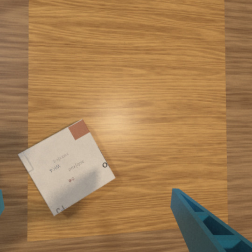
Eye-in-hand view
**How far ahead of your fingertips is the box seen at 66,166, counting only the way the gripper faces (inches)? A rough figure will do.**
It's 4 inches.

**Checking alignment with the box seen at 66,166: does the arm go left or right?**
Left, as far as I can tell.

